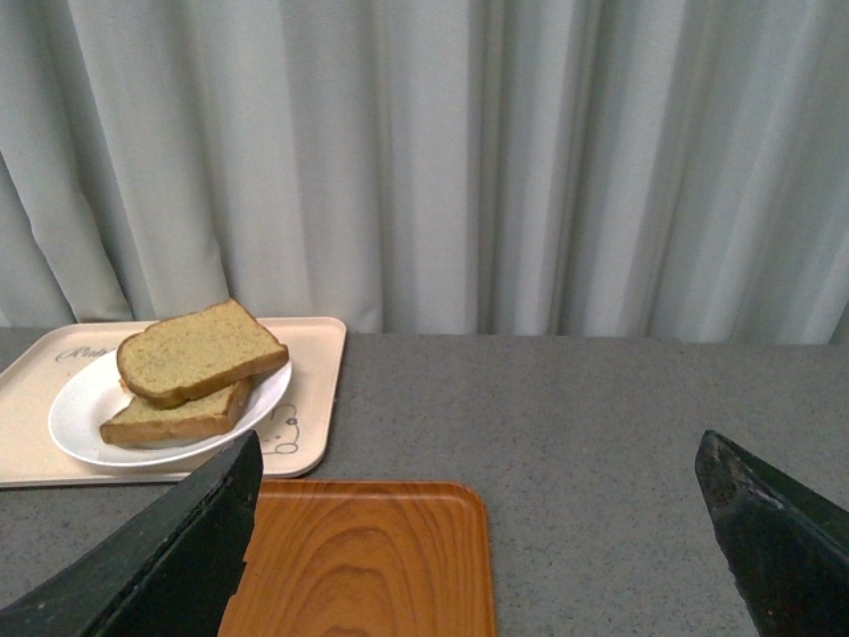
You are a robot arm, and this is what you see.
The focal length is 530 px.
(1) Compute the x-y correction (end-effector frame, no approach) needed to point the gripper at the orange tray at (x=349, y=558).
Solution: Aligning the claw with the orange tray at (x=349, y=558) in the gripper's frame takes 0.065 m to the left and 0.281 m down.
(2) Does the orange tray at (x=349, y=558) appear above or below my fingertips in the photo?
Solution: The orange tray at (x=349, y=558) appears below the fingertips in the photo.
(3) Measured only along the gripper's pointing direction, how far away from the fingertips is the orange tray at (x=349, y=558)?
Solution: The forward offset of the orange tray at (x=349, y=558) from the gripper's fingertips along the gripper's axis is 0.179 m.
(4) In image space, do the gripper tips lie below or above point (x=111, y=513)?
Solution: The gripper tips appear above point (x=111, y=513) in the camera image.
